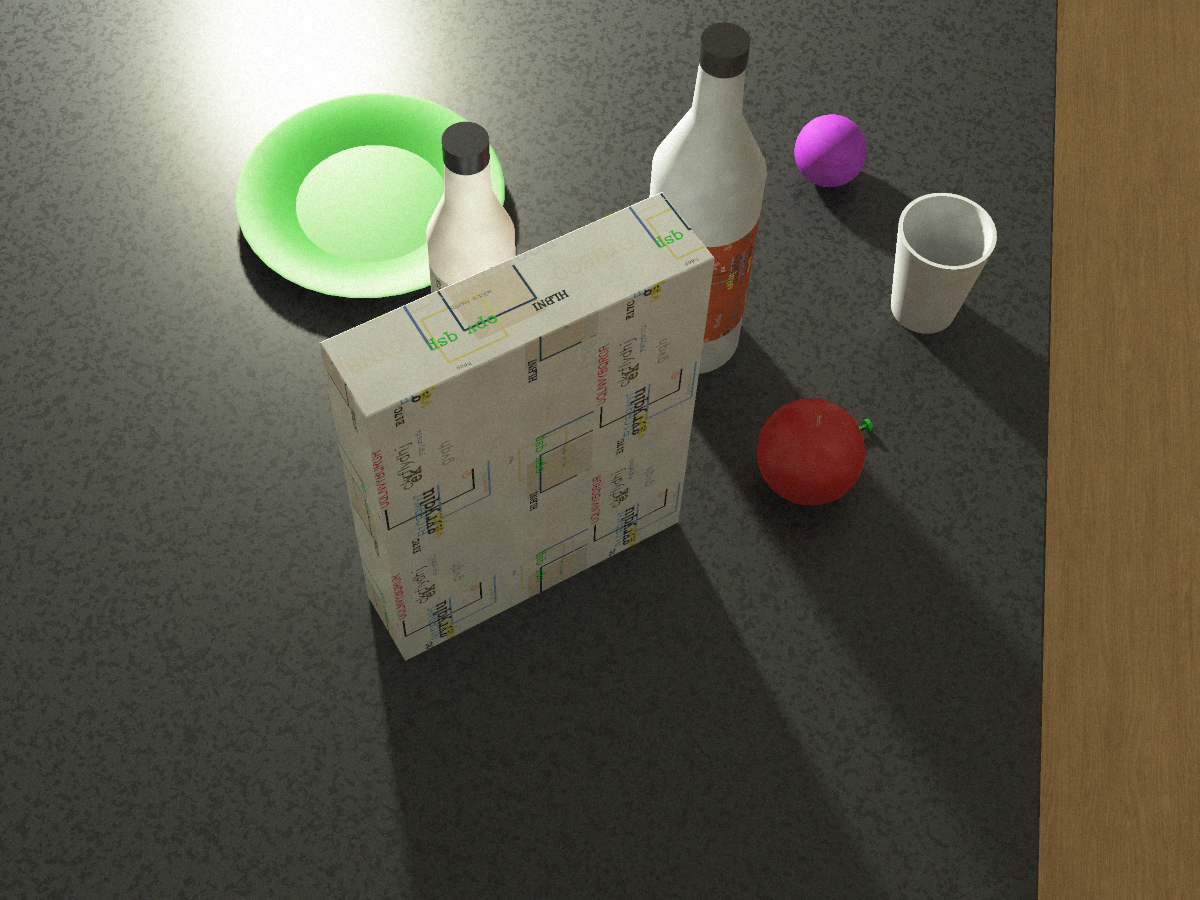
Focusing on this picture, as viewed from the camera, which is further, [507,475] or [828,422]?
[828,422]

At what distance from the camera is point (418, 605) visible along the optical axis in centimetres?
106.9

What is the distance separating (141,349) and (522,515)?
14.66 inches

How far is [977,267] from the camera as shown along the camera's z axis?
1.204m

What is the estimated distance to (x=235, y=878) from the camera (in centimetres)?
104.3

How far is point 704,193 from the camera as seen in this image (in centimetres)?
108.7

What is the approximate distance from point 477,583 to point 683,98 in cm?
51.1

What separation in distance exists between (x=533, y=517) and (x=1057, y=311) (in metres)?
1.381

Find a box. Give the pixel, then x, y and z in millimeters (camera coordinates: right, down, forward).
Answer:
[521, 420], at (-45, -17, 957)

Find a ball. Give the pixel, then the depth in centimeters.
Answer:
(830, 150), 130.7 centimeters

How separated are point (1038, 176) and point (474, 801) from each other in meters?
0.688

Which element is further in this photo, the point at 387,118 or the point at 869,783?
the point at 387,118

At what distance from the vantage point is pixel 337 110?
1.361 metres

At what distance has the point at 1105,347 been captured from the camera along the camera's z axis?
7.301ft

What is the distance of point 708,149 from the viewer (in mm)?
1070

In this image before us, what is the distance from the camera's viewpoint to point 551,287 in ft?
3.011

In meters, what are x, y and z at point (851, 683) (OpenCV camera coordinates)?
(0.168, 0.156, 1.124)

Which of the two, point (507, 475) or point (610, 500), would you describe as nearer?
point (507, 475)

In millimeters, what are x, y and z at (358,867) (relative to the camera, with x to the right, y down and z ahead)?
(-150, 260, 1048)
